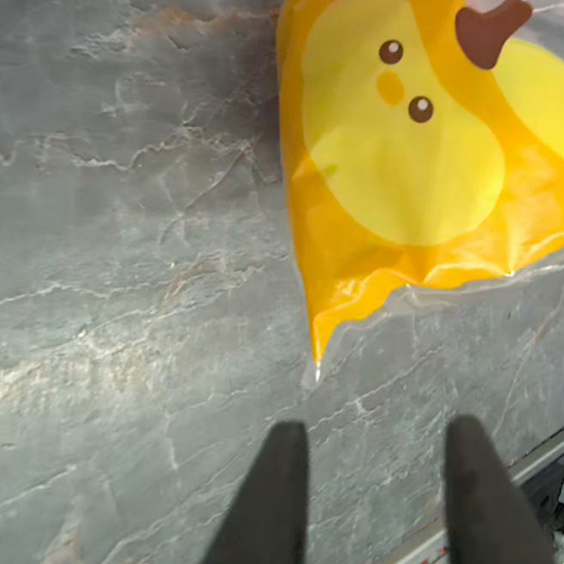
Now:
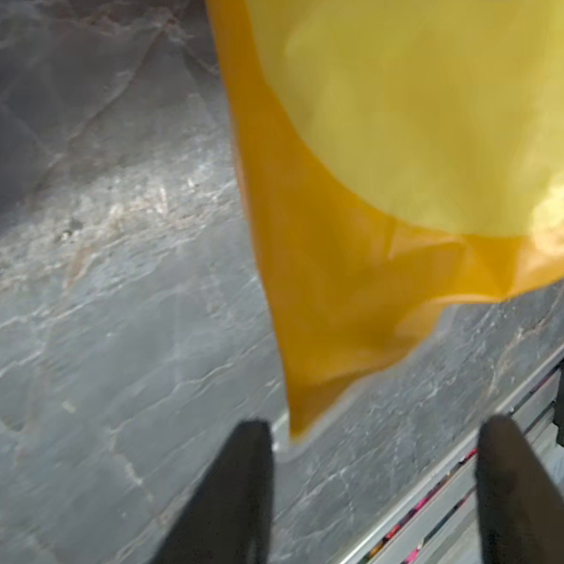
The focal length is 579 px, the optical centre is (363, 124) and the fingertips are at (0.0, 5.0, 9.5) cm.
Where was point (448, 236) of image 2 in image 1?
[395, 245]
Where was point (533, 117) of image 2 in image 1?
[434, 183]
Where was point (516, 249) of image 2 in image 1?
[429, 254]
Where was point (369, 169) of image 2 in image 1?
[357, 204]
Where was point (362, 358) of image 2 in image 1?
[347, 298]
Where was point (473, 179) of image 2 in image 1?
[407, 214]
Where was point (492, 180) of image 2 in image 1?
[416, 215]
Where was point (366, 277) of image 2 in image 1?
[353, 259]
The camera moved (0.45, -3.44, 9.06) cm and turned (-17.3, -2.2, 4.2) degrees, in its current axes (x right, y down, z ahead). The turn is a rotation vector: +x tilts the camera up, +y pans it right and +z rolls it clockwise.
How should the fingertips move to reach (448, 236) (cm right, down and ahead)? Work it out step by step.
Match in image 1: (395, 245)
Lens distortion: small
With the camera's turn undone = (395, 245) rotated by (17.3, 2.2, -4.2) degrees = (419, 65)
Parallax in y = 65 - 236 = -171 px
Pixels from centre = 65 - 124 = -59 px
Depth = (focal length × move down - pixels from centre × move ahead) / parallax = (579 × (-3.44) - (-59) × 9.06) / (-171) = (-1991.76 - (-534.54)) / (-171) = -1457.22 / (-171) = 8.5 cm
Right of the camera ≈ 1.3 cm
Down from the camera ≈ 1.5 cm
From the fingertips = (right, down, depth) - fingertips = (1.3, 1.5, 8.5) - (0.0, 5.0, 9.5) = (1.3, -3.5, -1.0) cm
Between the fingers? no
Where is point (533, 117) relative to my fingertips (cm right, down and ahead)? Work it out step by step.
Match in image 1: (434, 183)
Lens distortion: small
With the camera's turn undone = (434, 183) rotated by (17.3, 2.2, -4.2) degrees = (456, 0)
Parallax in y = 0 - 117 = -117 px
Pixels from centre = 0 - 124 = -124 px
Depth = (focal length × move down - pixels from centre × move ahead) / parallax = (579 × (-3.44) - (-124) × 9.06) / (-117) = (-1991.76 - (-1123.44)) / (-117) = -868.32 / (-117) = 7.4 cm
Right of the camera = (x - centre x) × depth / focal length = (533 - 363) × 7.4 / 579 = 2.2 cm
Down from the camera = (y - centre y) × depth / focal length = (117 - 124) × 7.4 / 579 = -0.1 cm
From the fingertips = (right, down, depth) - fingertips = (2.2, -0.1, 7.4) - (0.0, 5.0, 9.5) = (2.2, -5.1, -2.1) cm
Between the fingers? no
